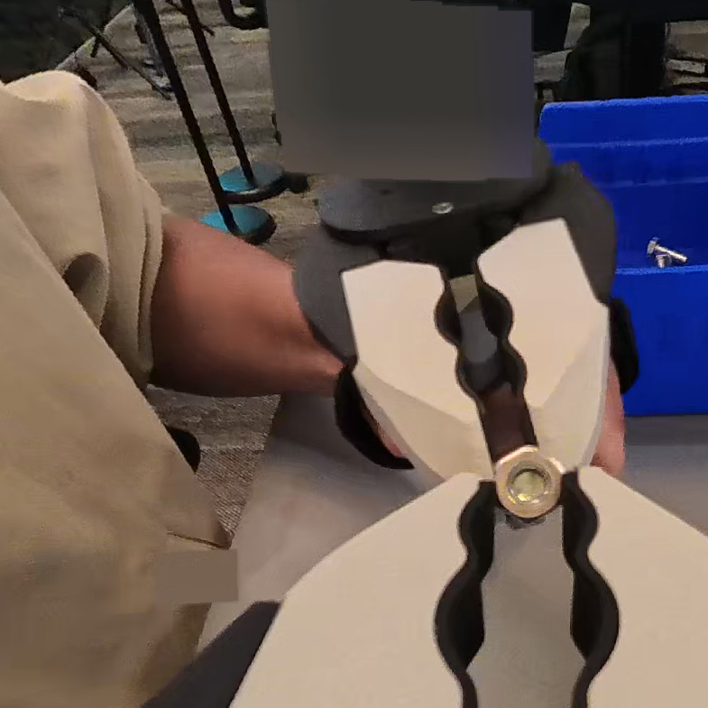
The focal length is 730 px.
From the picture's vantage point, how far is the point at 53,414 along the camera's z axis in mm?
379

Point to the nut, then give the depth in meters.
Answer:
(528, 486), 0.140 meters

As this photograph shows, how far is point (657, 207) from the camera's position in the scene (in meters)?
0.527

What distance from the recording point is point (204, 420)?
172.9 centimetres

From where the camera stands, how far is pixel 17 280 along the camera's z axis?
38.5 cm

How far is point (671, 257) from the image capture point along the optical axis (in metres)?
0.516
